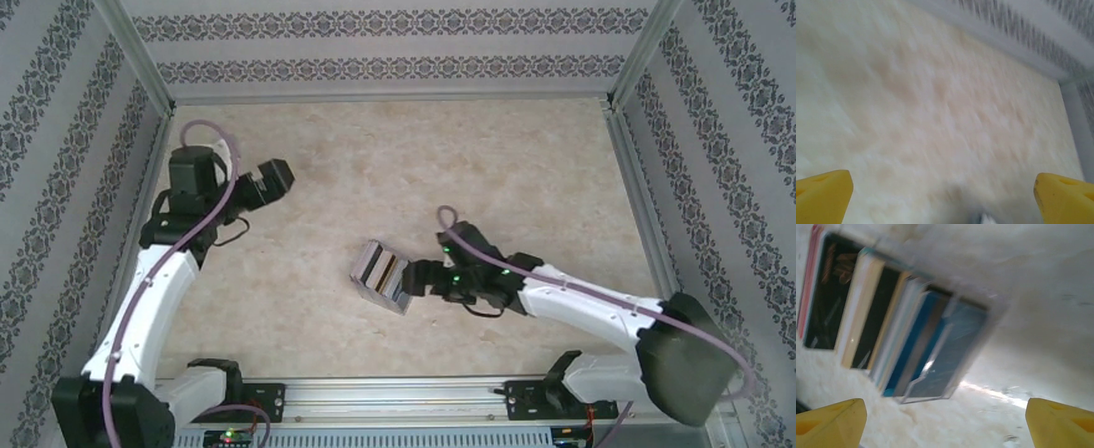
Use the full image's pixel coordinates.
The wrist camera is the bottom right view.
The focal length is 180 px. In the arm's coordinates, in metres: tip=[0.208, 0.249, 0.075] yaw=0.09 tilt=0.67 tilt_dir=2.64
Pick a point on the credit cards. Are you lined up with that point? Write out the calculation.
Credit cards: pixel (885, 327)
Where the gripper would land if lowered straight down: (990, 375)
Error right in the image ≈ -0.061 m
Error up in the image ≈ 0.039 m
Image right, in the arm's axes = (cos(yaw), sin(yaw)) = (cos(0.09), sin(0.09)) = (0.996, 0.090)
Image up, in the arm's axes = (-sin(yaw), cos(yaw)) = (-0.090, 0.996)
Move = error right × image right + error up × image up = -0.061 × (0.996, 0.090) + 0.039 × (-0.090, 0.996) = (-0.064, 0.033) m
Target = tip + move = (0.208, 0.249) + (-0.064, 0.033) = (0.144, 0.282) m
Distance to move = √((-0.064)² + 0.033²) = 0.072 m
Lined up (within 0.02 m)? 0.072 ≥ 0.02, so no
